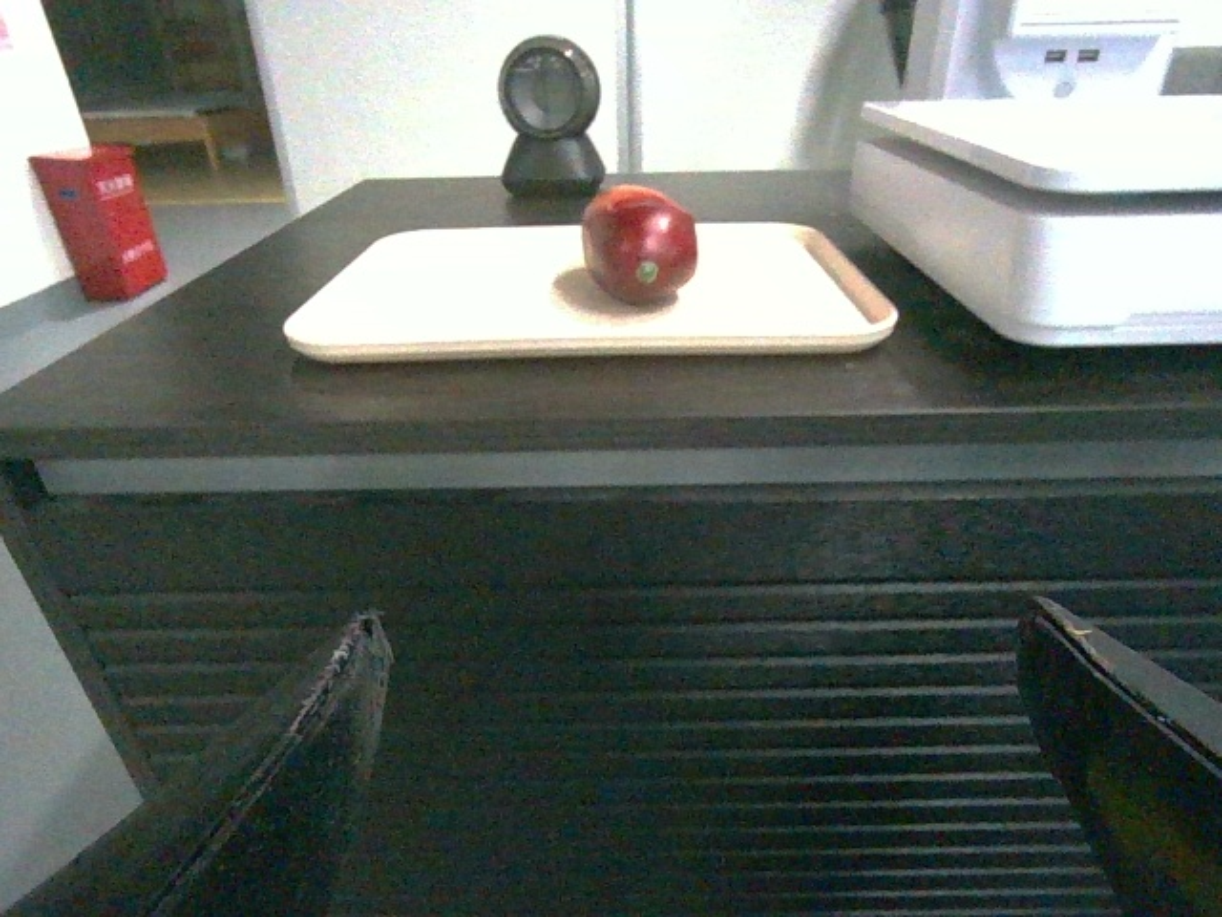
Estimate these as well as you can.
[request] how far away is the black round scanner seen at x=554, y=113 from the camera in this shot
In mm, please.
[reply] Measured from the camera, the black round scanner seen at x=554, y=113 is 713 mm away.
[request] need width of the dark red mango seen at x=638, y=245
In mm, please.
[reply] A grasp on the dark red mango seen at x=638, y=245 requires a jaw opening of about 63 mm.
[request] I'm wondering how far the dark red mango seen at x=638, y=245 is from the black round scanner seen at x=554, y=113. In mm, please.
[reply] Measured point to point, the black round scanner seen at x=554, y=113 and the dark red mango seen at x=638, y=245 are 390 mm apart.
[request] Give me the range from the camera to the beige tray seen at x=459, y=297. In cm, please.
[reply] From the lens, the beige tray seen at x=459, y=297 is about 45.7 cm away.
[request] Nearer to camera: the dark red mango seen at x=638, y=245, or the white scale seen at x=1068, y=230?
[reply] Between the dark red mango seen at x=638, y=245 and the white scale seen at x=1068, y=230, the lens is nearest to the white scale.
